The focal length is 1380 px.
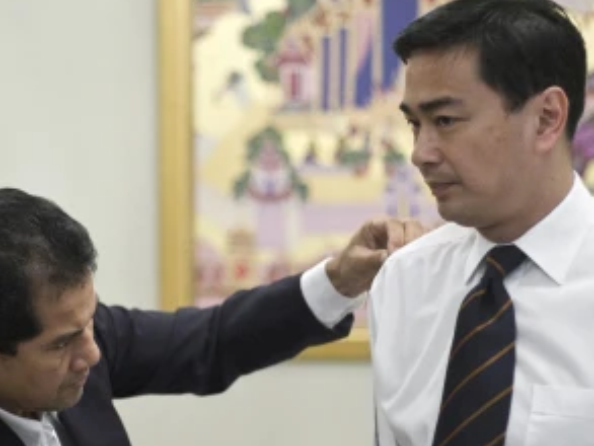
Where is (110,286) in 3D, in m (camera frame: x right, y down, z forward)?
(-0.41, 0.14, 3.05)

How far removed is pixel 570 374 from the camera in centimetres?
151

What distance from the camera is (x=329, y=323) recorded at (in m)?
2.03

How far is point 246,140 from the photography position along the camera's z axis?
304cm

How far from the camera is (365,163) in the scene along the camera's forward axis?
10.1 feet

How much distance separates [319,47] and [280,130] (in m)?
0.20

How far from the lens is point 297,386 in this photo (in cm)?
309

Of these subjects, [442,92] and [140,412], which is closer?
[442,92]

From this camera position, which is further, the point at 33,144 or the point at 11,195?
the point at 33,144

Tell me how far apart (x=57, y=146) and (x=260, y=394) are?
712 millimetres

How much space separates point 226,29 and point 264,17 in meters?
0.09

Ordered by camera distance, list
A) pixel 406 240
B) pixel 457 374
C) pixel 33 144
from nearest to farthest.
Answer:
1. pixel 457 374
2. pixel 406 240
3. pixel 33 144

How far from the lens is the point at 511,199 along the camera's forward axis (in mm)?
1568

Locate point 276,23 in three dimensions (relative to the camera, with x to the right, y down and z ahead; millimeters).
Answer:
(-46, -437, 3043)

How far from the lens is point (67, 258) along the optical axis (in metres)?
1.59

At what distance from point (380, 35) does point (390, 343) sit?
148 centimetres

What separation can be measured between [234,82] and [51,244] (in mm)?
1500

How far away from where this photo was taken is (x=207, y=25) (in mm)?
3032

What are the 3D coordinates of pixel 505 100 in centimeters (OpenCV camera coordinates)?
(23, -13, 155)

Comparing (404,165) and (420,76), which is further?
(404,165)

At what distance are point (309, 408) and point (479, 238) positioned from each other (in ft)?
4.84

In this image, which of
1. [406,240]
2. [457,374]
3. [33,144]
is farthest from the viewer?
[33,144]

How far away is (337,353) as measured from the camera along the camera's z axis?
3.07 metres
